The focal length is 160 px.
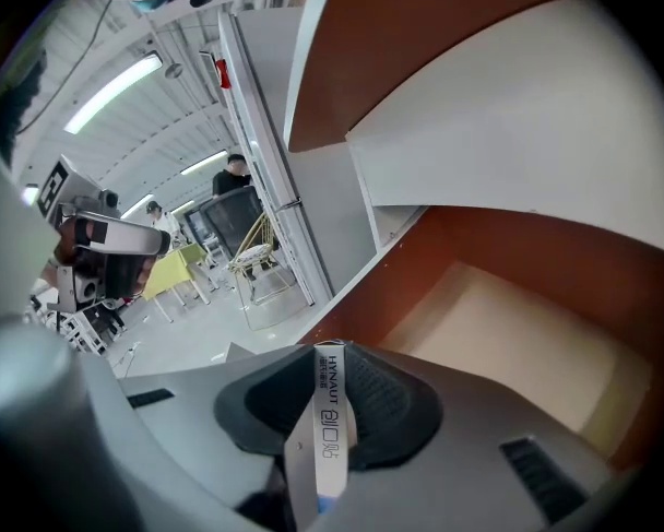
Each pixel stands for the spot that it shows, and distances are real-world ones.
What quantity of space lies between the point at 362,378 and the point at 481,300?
18.1 centimetres

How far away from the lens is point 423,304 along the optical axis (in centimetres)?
21.1

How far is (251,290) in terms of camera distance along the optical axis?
5.687 ft

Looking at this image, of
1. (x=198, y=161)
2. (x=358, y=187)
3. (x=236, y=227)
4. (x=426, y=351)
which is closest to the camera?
(x=426, y=351)

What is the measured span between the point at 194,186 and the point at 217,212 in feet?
11.67

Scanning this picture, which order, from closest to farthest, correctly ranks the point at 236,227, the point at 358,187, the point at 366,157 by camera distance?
the point at 366,157 < the point at 358,187 < the point at 236,227

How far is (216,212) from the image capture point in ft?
3.81

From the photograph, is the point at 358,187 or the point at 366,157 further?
the point at 358,187

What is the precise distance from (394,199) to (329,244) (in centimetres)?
42.5

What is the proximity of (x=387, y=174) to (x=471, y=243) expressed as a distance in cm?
14.3

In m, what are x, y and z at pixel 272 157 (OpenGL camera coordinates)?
(-0.169, 0.310, -0.410)

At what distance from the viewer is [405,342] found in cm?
19.5

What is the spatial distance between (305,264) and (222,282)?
267.4 cm

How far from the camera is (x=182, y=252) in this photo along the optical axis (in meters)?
1.71

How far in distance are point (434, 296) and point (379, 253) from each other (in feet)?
0.34

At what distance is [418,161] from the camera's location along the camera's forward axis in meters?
0.09

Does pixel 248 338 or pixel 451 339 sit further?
pixel 248 338

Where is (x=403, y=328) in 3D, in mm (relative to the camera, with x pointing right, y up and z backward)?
(99, -86, -210)

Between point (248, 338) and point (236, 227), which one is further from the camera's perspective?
point (236, 227)

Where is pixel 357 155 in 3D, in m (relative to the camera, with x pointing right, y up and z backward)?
(0.026, 0.112, -0.149)

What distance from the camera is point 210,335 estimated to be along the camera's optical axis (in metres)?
1.33

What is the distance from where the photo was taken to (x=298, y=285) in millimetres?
1603

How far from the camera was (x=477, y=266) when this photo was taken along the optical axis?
179mm
